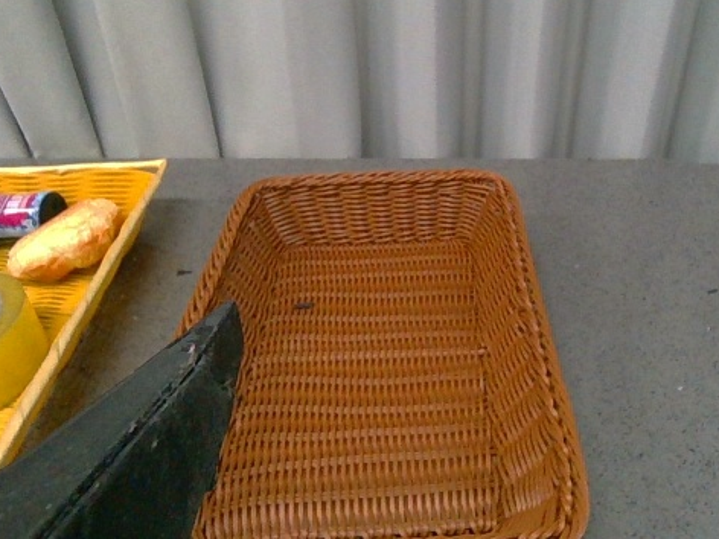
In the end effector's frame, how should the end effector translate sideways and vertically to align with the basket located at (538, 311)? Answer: 6.2 centimeters to the right; 20.6 centimeters down
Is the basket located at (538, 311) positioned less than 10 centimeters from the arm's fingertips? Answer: no
